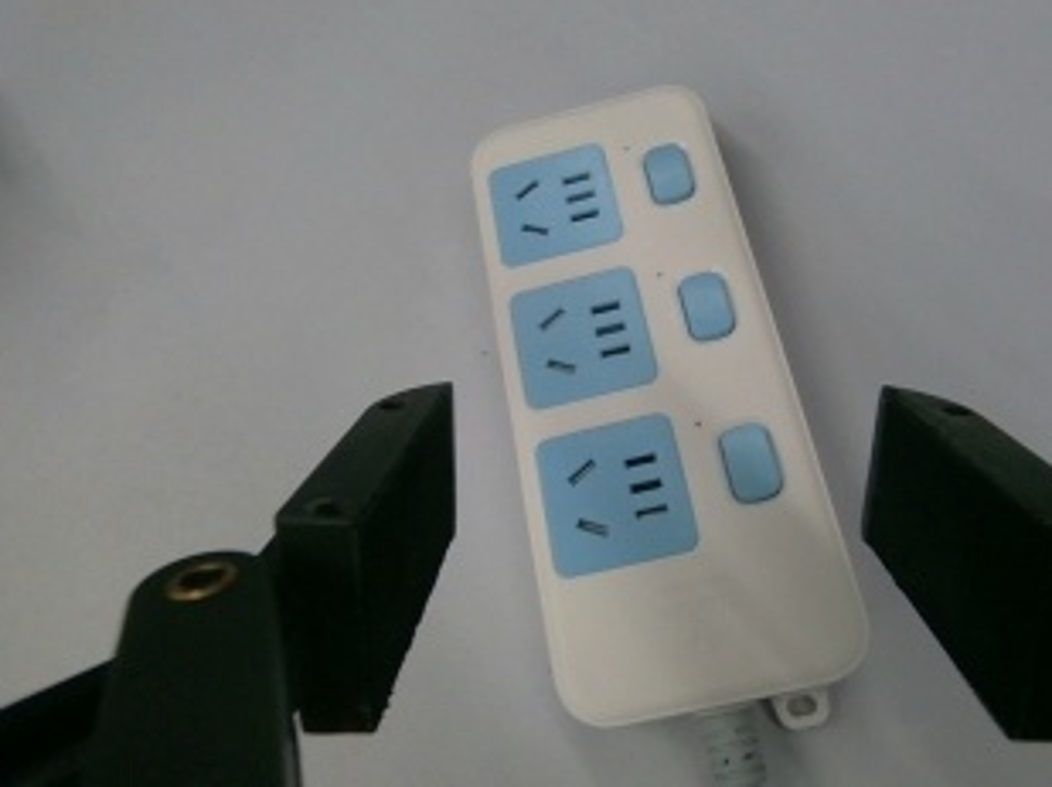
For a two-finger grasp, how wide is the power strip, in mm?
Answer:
The estimated width of the power strip is 68 mm.
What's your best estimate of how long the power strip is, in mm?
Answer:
The estimate for the length of the power strip is 161 mm.
